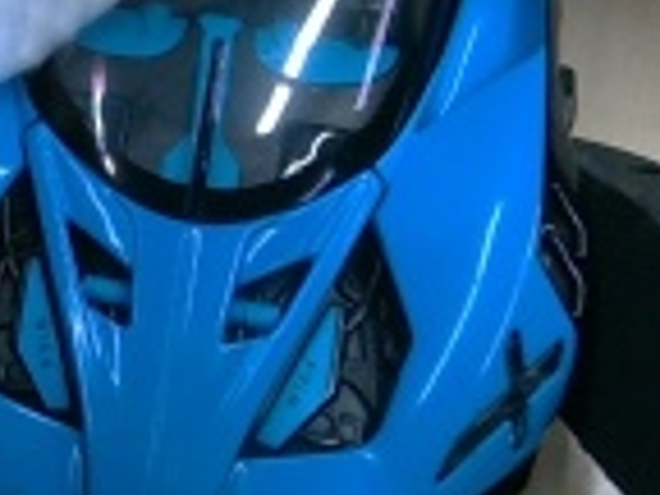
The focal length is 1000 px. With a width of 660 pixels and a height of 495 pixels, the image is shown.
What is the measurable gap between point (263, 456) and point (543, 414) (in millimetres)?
23

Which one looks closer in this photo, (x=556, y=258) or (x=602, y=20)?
(x=556, y=258)

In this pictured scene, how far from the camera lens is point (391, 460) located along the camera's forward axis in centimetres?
8.0

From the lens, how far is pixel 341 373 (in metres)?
0.080

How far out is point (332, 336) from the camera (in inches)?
3.18

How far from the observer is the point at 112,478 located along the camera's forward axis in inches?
2.98

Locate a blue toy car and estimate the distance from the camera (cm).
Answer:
[194, 336], 7.8 cm

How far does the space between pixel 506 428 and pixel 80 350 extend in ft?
0.109

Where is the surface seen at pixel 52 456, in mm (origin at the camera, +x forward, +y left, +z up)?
(76, 21, -16)

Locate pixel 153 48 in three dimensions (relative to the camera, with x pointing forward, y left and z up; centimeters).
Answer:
(8.4, 1.5, 1.7)

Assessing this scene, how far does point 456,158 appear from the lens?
0.276 feet

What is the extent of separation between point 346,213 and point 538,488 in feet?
0.135

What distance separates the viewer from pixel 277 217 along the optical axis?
81mm

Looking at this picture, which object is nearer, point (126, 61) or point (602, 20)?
point (126, 61)

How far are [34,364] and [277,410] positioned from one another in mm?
19

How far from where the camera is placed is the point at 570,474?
10.9cm

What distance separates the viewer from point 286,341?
7.9cm

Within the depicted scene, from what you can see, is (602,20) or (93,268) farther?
(602,20)
